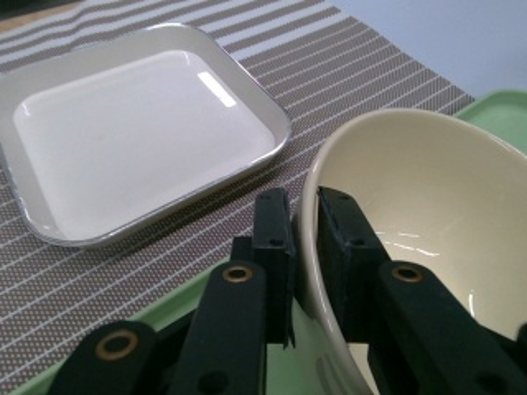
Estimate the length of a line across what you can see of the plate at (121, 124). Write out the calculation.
Physical size ≈ 15.2 cm
Edges: (6, 175), (259, 86)
Apparent size = √((259 - 6)² + (175 - 86)²) = 268 px
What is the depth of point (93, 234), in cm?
18.3
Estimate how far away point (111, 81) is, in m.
0.253
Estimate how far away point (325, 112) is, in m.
0.248
